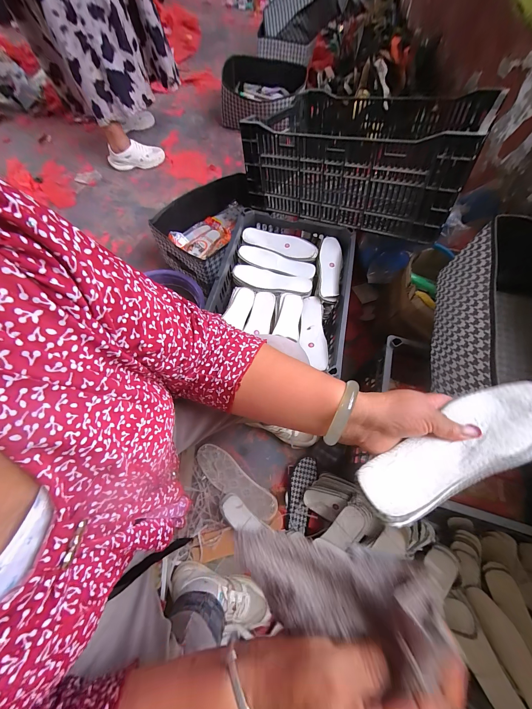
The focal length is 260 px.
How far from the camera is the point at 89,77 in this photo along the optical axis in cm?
111.1

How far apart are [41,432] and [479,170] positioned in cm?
151.2

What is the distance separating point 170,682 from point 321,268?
790 millimetres

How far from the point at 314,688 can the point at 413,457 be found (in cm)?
19.1

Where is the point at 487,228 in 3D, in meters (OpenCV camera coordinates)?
(0.445, -0.253, 0.515)

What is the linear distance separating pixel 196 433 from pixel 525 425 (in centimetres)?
41.9

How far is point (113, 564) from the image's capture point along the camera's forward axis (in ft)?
0.770

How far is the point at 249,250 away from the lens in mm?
777

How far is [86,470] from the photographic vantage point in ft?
0.629

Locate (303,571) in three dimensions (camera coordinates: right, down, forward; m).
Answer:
(0.033, 0.192, 0.227)

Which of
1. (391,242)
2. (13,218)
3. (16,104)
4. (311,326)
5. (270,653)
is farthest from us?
(16,104)

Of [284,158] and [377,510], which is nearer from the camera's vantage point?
[377,510]

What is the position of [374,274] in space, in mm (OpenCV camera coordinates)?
(353, -261, 835)

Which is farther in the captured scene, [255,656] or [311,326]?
[311,326]

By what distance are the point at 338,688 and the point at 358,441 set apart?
0.172 meters

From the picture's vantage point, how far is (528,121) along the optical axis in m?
0.831

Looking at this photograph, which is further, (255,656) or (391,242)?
(391,242)

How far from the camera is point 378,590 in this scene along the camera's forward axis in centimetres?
20.6

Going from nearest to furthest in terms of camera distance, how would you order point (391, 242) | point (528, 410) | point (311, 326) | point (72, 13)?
point (528, 410), point (311, 326), point (391, 242), point (72, 13)

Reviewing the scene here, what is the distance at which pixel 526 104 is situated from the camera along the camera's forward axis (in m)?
0.835

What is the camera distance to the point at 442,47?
128.0 centimetres

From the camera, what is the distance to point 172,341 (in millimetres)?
256

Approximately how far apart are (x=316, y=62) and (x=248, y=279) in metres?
1.947
